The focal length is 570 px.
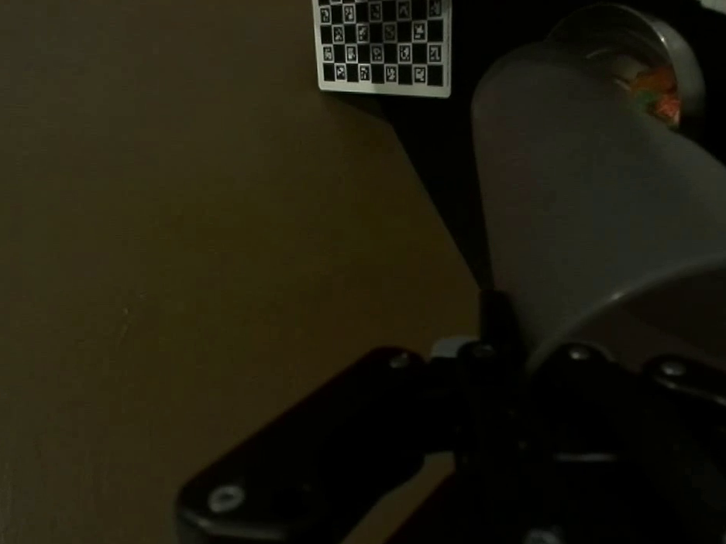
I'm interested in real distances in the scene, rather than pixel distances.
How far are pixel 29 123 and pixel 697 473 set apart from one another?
610 mm

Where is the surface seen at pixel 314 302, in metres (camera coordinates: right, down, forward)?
(-0.043, 0.028, 0.524)

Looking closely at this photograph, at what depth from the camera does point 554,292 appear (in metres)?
0.133

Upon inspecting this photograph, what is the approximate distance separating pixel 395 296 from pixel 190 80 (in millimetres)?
330

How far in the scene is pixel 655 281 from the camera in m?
0.113

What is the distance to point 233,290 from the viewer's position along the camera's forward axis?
0.512m

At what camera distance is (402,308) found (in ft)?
1.769

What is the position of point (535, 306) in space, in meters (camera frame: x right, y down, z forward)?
(0.043, 0.008, 0.138)

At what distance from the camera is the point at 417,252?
1.892 feet

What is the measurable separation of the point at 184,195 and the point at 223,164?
0.058 m

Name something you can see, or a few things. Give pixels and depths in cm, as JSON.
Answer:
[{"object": "wall", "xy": [170, 264], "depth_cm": 51.1}, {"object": "greyish plastic cup", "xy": [612, 186], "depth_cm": 14.5}]

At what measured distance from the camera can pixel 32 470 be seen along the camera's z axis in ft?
1.310

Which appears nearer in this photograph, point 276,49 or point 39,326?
point 39,326

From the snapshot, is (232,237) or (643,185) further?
(232,237)

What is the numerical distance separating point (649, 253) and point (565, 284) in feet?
0.065

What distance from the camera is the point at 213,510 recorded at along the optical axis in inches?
3.28

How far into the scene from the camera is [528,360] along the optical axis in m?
0.130

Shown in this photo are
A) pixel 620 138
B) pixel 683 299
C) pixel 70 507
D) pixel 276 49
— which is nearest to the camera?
pixel 620 138
